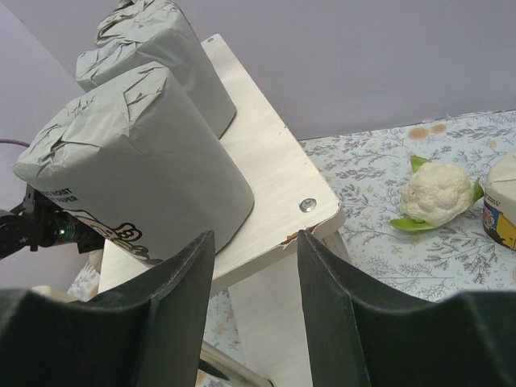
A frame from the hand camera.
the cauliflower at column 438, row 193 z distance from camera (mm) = 484
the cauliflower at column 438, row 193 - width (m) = 0.091
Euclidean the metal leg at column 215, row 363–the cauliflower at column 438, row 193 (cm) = 40.1
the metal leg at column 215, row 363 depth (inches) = 12.4
